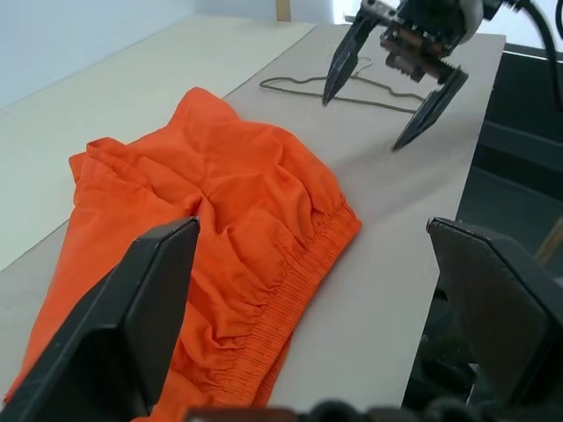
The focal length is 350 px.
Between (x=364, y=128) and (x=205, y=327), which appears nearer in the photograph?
(x=205, y=327)

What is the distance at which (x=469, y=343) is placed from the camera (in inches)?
3.26

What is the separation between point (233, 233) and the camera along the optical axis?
0.307m

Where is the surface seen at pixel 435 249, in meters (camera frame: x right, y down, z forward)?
(0.046, 0.011, 0.102)

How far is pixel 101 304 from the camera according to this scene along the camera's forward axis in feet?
0.205

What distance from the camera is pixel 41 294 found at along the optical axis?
0.316 metres

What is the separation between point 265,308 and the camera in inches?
10.51

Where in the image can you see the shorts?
(221, 229)

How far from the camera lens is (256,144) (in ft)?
1.353

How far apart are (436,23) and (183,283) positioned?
29.4 centimetres

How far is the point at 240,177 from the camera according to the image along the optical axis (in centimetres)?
37.2

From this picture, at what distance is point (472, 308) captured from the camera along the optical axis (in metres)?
0.081

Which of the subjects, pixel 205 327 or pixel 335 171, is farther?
pixel 335 171

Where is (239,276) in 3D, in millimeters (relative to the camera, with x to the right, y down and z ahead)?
(-31, 52, 274)

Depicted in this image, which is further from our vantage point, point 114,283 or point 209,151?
point 209,151

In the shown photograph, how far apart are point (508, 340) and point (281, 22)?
2.886 ft

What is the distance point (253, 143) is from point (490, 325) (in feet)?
1.193

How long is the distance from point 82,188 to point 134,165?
6.6cm
